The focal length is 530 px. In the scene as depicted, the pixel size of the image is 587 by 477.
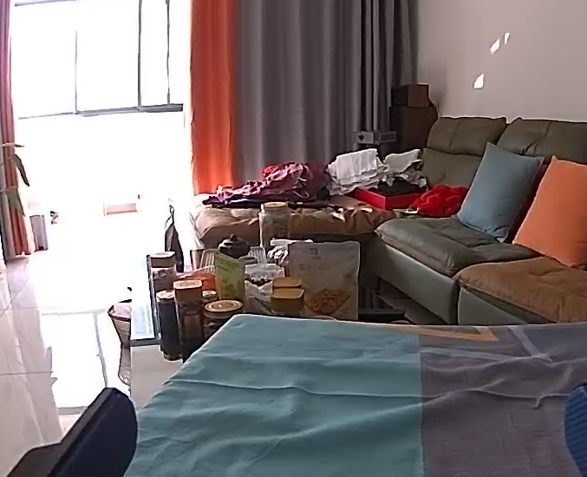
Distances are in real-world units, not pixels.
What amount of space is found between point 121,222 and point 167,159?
0.61 meters

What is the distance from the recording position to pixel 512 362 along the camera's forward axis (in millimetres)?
393

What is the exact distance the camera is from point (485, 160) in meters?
2.43

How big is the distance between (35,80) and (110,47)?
63.9 cm

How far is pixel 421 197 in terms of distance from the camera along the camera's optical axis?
2709mm

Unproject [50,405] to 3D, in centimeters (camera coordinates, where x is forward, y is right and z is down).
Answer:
(170.2, -87.7, 58.6)

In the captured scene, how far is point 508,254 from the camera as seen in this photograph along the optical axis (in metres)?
1.91

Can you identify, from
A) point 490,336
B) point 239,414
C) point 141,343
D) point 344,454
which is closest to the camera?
point 344,454

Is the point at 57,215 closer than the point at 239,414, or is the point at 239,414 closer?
the point at 239,414

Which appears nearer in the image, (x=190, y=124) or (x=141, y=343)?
(x=141, y=343)

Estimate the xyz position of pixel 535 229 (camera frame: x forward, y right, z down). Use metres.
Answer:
(1.962, 0.952, -0.036)

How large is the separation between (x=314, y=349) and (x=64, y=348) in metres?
2.04

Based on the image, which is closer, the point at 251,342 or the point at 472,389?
the point at 472,389

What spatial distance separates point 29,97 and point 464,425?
4.16 meters

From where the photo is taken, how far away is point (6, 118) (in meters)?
3.25

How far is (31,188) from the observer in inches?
141.76

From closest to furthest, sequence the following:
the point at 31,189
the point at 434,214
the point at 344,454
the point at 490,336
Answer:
1. the point at 344,454
2. the point at 490,336
3. the point at 434,214
4. the point at 31,189

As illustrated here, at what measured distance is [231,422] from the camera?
0.33 meters

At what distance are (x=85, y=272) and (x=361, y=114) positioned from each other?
228.7 centimetres

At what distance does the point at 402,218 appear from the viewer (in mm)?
2550

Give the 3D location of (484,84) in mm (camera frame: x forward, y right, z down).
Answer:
(3128, 1190, -979)

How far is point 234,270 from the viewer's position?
4.179 feet

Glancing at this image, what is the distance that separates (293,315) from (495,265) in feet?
3.14
